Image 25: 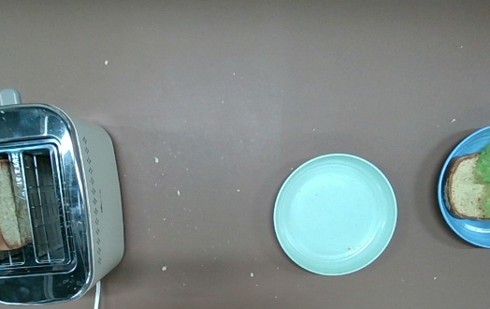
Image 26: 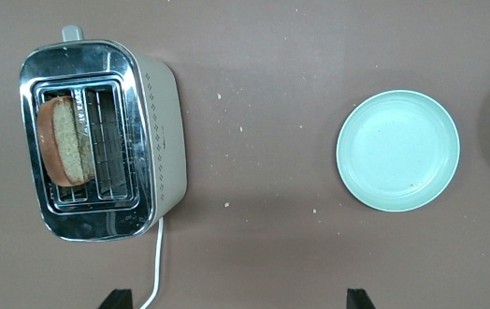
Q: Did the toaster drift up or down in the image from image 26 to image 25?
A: down
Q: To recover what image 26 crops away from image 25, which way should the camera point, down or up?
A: up
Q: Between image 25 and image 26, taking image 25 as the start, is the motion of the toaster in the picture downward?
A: no
